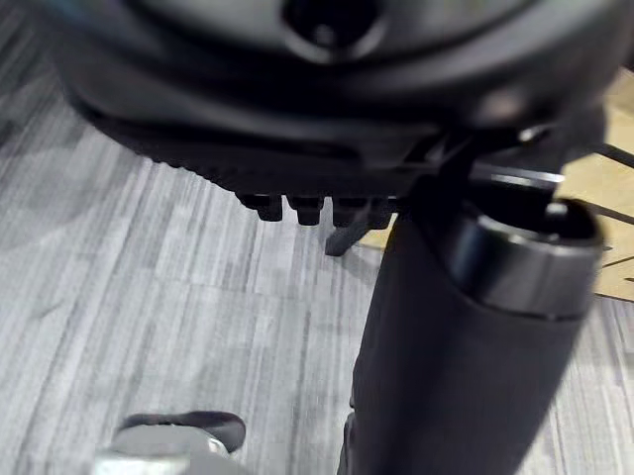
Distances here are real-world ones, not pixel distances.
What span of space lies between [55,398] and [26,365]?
83 millimetres

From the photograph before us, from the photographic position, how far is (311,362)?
666mm

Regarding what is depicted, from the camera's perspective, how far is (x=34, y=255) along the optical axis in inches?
23.35

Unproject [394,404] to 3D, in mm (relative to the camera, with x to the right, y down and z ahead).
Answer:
(13, 31, 61)

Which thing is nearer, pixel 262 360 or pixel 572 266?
pixel 572 266

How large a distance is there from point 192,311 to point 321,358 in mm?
302

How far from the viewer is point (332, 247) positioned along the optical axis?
0.727 metres

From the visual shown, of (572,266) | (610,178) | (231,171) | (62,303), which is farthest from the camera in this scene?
(62,303)

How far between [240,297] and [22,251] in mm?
439

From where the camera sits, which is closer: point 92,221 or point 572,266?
point 572,266

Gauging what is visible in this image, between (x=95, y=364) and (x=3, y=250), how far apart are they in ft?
0.990

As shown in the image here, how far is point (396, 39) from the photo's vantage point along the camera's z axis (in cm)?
4.0

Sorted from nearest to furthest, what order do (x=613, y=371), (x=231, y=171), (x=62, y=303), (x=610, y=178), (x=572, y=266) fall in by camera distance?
(x=572, y=266) → (x=231, y=171) → (x=610, y=178) → (x=62, y=303) → (x=613, y=371)

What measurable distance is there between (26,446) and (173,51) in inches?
30.38

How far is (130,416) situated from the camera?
548 millimetres

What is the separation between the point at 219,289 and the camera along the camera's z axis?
66.4 centimetres

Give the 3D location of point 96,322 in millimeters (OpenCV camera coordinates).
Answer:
(-463, 136, 585)

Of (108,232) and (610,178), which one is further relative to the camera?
(108,232)

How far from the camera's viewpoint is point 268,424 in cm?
60.5

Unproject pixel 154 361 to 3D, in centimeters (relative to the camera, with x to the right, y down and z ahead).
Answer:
(-35.0, 21.5, 58.7)

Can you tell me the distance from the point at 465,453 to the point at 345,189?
2.30 inches

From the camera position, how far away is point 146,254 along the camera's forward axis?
65.0 centimetres

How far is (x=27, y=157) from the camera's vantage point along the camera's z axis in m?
0.629
